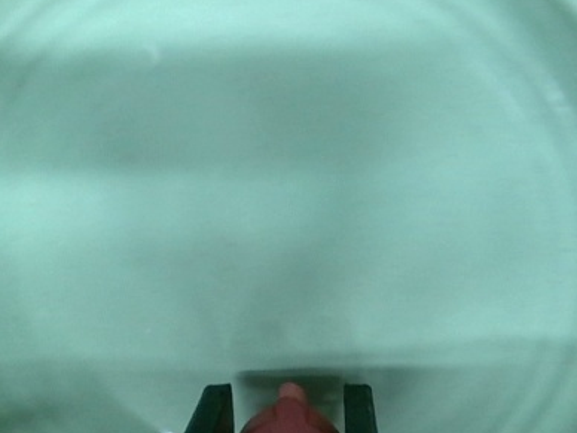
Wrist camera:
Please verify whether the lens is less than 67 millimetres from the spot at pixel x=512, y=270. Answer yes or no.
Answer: no
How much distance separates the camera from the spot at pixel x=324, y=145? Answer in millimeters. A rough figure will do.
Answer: 140 millimetres
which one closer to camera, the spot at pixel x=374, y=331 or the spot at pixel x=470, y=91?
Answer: the spot at pixel x=470, y=91
